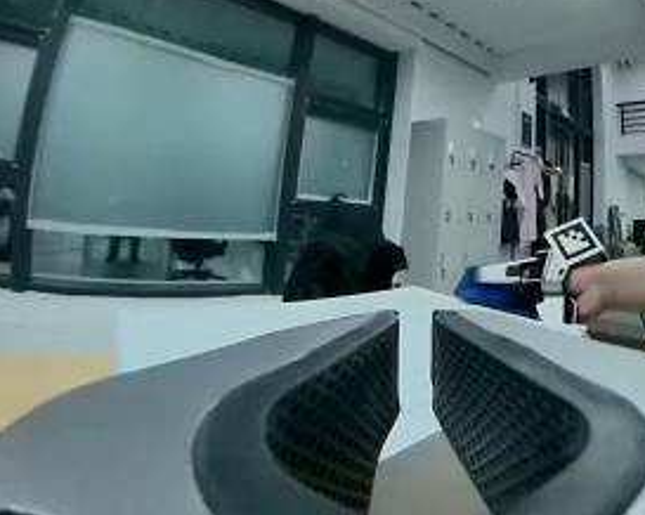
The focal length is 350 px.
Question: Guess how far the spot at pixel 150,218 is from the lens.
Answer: 2.42 m

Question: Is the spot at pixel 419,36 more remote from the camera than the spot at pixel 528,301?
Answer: Yes

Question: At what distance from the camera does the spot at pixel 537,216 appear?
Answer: 3.61 m

